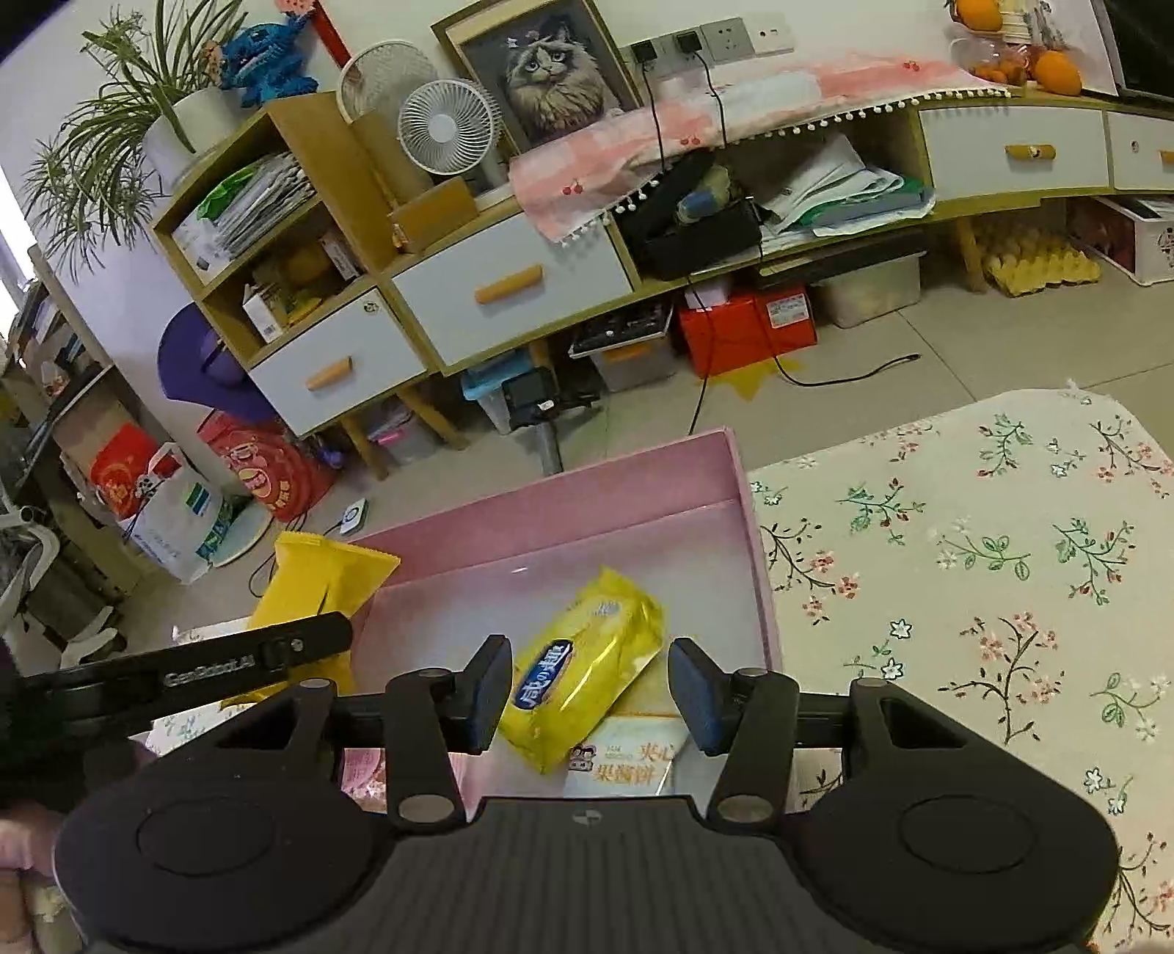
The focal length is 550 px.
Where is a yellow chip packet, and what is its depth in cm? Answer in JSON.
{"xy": [587, 660], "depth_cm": 20.8}
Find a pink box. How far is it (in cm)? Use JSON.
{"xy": [587, 500], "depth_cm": 28.0}
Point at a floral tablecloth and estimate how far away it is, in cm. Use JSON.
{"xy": [990, 557], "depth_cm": 18.8}
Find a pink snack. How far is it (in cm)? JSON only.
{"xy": [360, 770], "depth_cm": 20.9}
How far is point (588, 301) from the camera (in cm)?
85.2
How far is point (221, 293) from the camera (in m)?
0.857
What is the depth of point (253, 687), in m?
0.143
